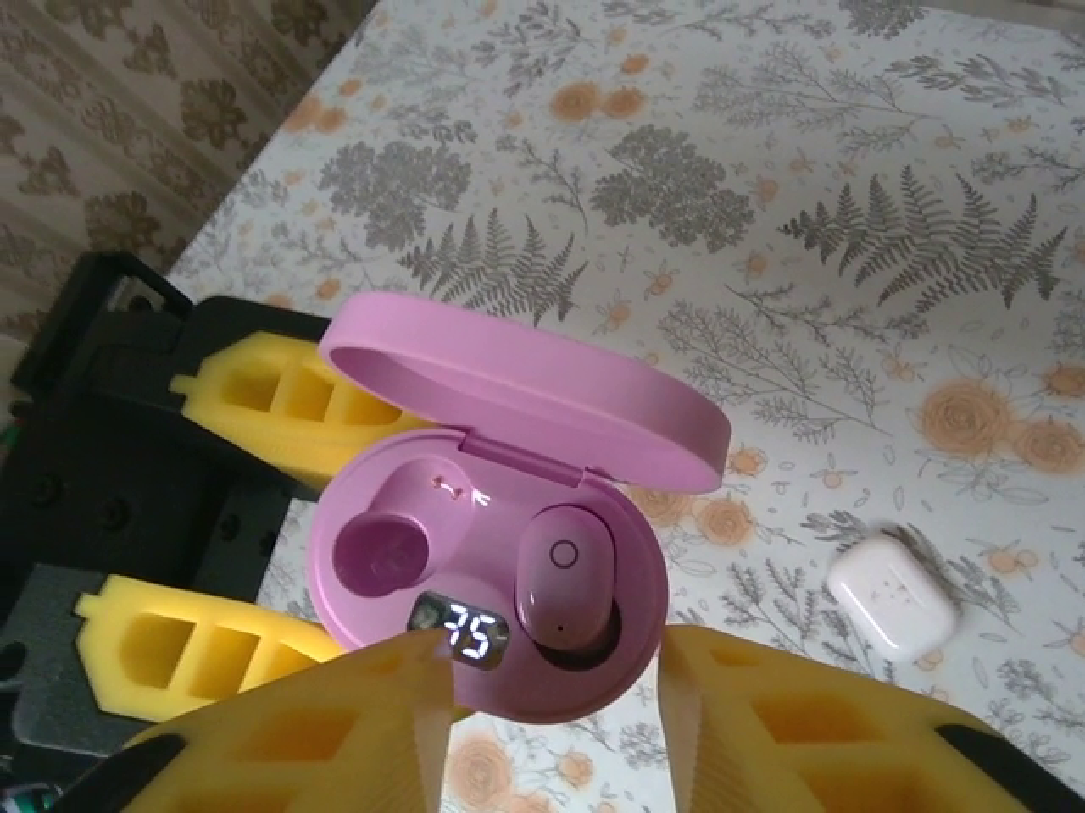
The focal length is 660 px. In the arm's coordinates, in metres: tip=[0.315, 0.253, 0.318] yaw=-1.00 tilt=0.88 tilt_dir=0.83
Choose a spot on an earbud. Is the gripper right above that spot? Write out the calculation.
Earbud: at (567, 546)
Where the gripper would land: (566, 659)
Gap right in the image ≈ 0.002 m
Gap up in the image ≈ 0.016 m
Image right, in the arm's axes = (cos(yaw), sin(yaw)) = (cos(-1.00), sin(-1.00)) = (0.540, -0.841)
Image up, in the arm's axes = (-sin(yaw), cos(yaw)) = (0.841, 0.540)
Move = gap right * image right + gap up * image up = 0.002 * (0.540, -0.841) + 0.016 * (0.841, 0.540) = (0.015, 0.007) m
New position = tip + move = (0.315, 0.253) + (0.015, 0.007) = (0.330, 0.260) m
Length of the move = sqrt(0.015^2 + 0.007^2) = 0.017 m
Lined up (within 0.02 m)? 0.017 < 0.02, so yes
